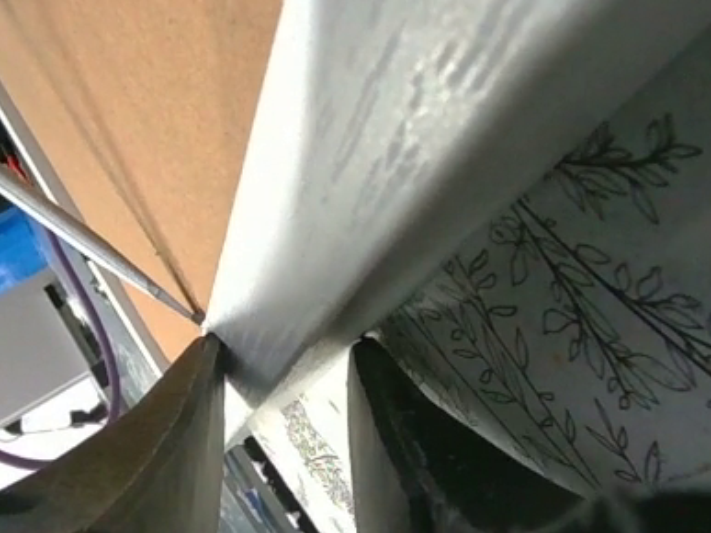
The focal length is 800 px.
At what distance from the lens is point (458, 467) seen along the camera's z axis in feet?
0.28

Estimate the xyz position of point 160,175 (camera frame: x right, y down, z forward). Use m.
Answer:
(-0.052, -0.024, 0.207)

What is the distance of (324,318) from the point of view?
11.4 centimetres

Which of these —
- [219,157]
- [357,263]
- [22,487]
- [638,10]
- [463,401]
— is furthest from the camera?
[219,157]

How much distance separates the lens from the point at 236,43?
0.13 metres

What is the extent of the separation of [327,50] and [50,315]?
2432mm

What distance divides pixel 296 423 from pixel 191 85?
0.12 m

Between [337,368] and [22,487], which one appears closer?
[22,487]

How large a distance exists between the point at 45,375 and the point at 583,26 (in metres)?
2.36

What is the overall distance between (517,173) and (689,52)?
0.071 feet

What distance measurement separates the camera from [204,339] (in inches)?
5.42

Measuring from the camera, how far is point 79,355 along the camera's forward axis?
2.30m

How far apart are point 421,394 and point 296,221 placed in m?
0.03

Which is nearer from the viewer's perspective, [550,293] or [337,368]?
[550,293]

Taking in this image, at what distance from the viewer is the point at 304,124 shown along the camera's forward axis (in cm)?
9.2

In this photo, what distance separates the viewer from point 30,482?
0.08 m

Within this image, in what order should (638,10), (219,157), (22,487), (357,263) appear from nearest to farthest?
(638,10) → (22,487) → (357,263) → (219,157)

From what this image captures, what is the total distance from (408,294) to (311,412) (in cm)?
10.7

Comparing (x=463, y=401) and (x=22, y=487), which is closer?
(x=22, y=487)

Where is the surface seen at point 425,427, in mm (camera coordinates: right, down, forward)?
(8, 19, 98)

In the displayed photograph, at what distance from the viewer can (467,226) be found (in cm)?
9.2

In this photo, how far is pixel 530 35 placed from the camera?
60 millimetres

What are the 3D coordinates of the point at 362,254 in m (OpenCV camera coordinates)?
(0.001, -0.001, 0.096)
